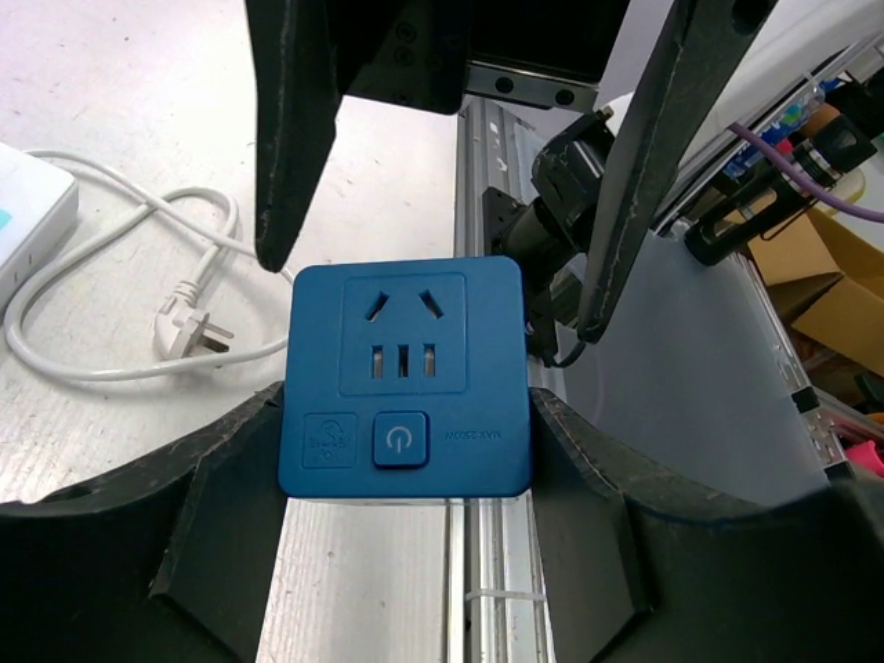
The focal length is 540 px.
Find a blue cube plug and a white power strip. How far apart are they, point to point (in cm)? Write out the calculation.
Blue cube plug: pixel (406, 373), depth ≈ 13.0 cm
White power strip: pixel (37, 192), depth ≈ 27.1 cm
Gap across the image ≈ 20.9 cm
Depth gap = 27.1 − 13.0 = 14.1 cm
Straight-line distance = √(gap across the image² + depth gap²) = √(20.9² + 14.1²) = 25.2 cm
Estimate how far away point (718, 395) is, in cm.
61.0
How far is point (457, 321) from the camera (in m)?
0.13
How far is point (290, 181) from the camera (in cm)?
14.1
